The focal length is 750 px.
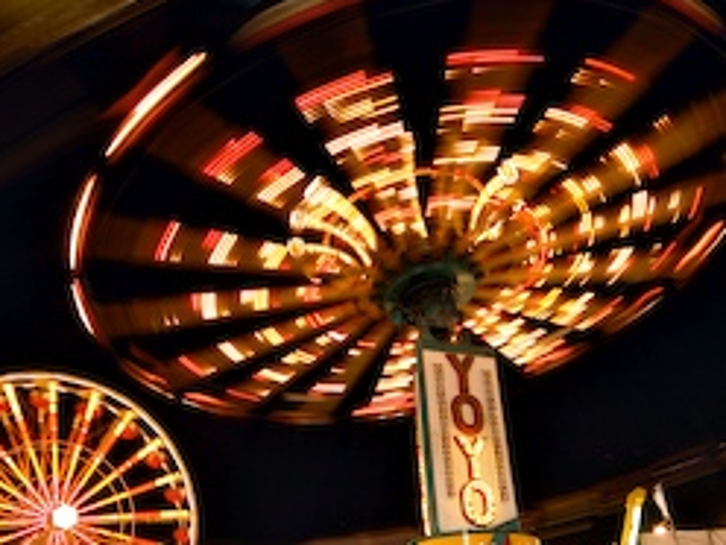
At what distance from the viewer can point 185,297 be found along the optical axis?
13.3m

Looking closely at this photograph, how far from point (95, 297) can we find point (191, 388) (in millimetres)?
3607

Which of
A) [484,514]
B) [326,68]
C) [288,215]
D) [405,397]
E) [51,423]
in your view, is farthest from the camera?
[51,423]

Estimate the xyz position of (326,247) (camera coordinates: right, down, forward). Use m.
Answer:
(-0.58, -0.32, 12.17)

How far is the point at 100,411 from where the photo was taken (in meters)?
23.5

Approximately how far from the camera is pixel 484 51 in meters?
10.2

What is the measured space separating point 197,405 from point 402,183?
7664mm

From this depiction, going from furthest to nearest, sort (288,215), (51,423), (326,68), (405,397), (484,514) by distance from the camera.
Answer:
(51,423) > (405,397) > (288,215) > (326,68) > (484,514)

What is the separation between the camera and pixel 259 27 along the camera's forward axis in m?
9.40

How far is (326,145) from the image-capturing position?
429 inches

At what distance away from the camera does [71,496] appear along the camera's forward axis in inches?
900

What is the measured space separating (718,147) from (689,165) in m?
0.46

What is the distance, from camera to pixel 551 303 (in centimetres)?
1383

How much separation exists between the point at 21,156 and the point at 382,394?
9.67m

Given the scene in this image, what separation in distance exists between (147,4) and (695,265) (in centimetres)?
994

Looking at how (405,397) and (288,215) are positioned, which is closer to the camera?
(288,215)

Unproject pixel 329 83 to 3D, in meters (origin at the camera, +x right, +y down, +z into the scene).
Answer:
(-0.44, -2.39, 10.25)

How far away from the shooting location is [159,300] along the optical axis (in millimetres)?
13376

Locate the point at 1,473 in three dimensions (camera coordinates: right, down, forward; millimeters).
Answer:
(-10945, 6155, 22233)

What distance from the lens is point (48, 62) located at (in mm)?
9109

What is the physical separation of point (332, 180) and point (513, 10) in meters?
3.39

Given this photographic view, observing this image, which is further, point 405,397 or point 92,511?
point 92,511
